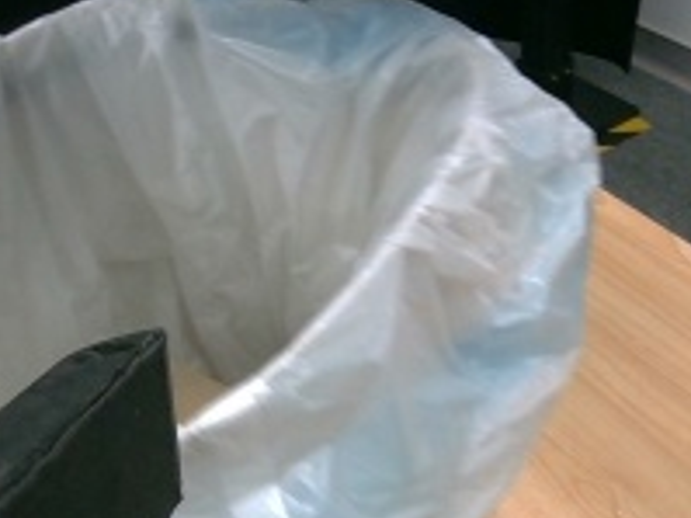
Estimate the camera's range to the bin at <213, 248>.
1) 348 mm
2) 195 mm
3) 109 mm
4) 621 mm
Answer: 1
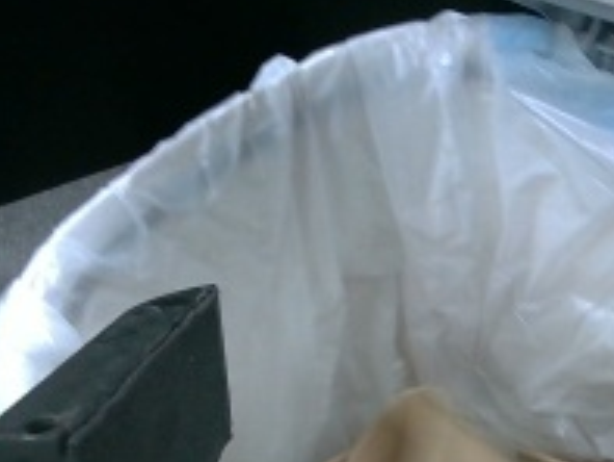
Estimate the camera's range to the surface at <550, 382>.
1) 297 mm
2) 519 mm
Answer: 1
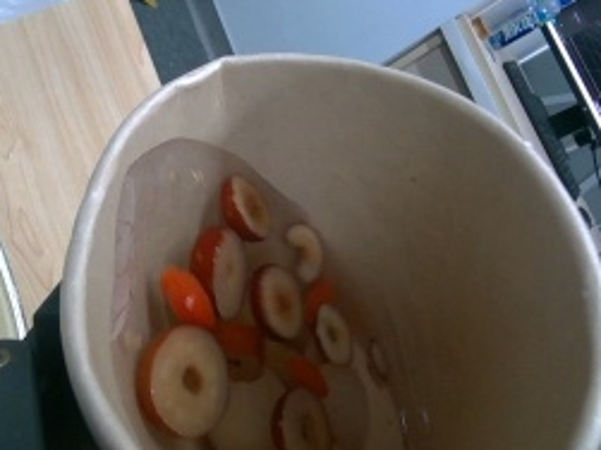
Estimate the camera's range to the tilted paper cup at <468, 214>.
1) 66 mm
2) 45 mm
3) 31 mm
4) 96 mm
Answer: 4
